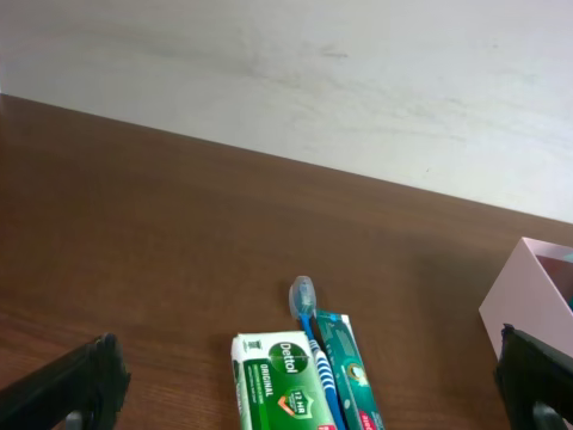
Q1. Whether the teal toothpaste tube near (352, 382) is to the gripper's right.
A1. Yes.

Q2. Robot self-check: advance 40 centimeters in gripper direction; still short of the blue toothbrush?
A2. No.

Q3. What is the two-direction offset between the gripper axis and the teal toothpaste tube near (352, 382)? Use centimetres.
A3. You'd move 2.7 centimeters to the right and 15.1 centimeters down.

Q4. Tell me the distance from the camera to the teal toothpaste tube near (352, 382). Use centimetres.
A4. 27.0 centimeters from the camera.

